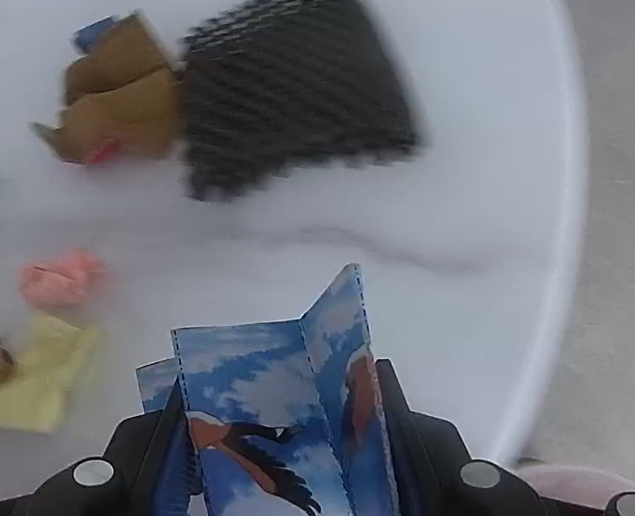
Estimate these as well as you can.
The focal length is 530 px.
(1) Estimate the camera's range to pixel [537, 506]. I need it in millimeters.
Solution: 69
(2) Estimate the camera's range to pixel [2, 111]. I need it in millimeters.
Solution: 350
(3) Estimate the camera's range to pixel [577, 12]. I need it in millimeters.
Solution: 1151
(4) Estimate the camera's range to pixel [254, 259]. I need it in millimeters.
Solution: 241
